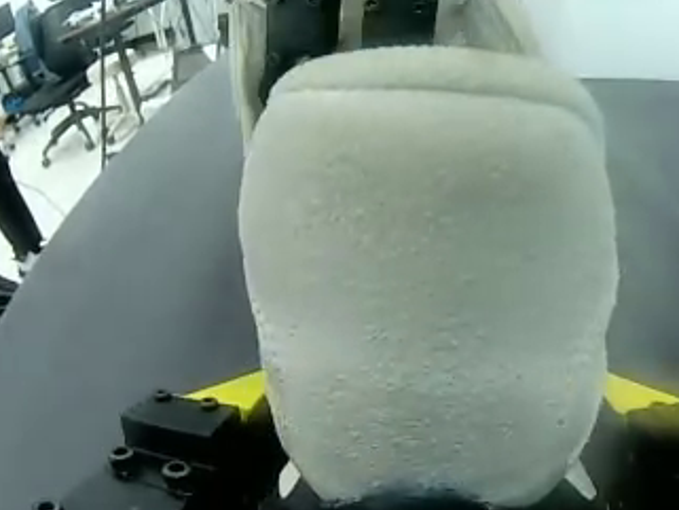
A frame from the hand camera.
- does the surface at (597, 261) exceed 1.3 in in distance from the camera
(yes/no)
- yes
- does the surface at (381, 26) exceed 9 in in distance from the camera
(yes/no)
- no
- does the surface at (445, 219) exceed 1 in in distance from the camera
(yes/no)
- yes
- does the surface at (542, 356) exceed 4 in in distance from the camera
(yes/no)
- no
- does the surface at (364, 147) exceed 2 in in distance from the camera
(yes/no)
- yes
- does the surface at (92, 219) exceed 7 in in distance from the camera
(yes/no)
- yes
